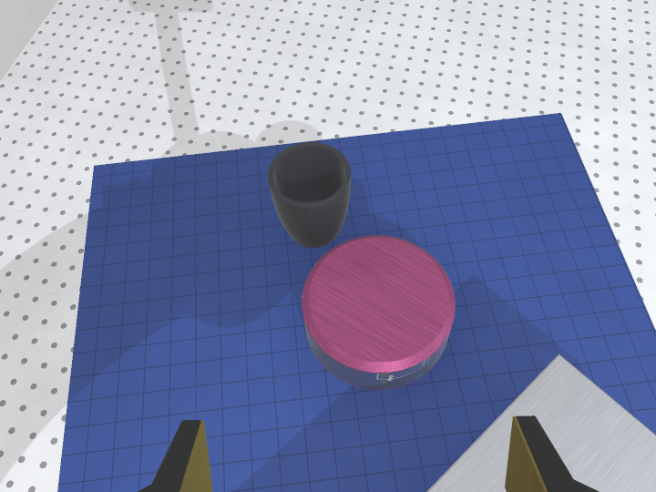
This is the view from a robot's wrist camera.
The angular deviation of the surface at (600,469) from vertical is 90°.
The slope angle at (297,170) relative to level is 86°.
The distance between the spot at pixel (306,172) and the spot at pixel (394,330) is 12.2 centimeters.
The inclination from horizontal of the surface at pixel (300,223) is 86°.
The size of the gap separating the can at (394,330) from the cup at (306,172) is 1.5 centimeters.
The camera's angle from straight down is 32°.
